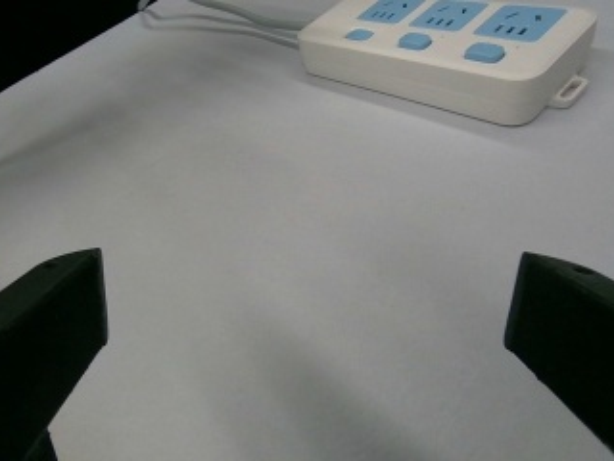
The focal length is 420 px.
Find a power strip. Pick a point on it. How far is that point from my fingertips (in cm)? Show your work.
Where the fingertips would meet: pixel (295, 254), depth ≈ 11.2 cm
Power strip: pixel (478, 58), depth ≈ 21.3 cm
Ahead = object depth - fingertip depth = 21.3 - 11.2 = 10.1 cm
Right of the fingertips ≈ 10.3 cm
Down from the fingertips ≈ -9.5 cm
Straight-line distance = √(ahead² + right² + down²) = √(10.1² + 10.3² + (-9.5)²) = 17.3 cm
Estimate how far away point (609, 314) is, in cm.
6.8
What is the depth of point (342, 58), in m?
0.273
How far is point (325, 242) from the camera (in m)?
0.205
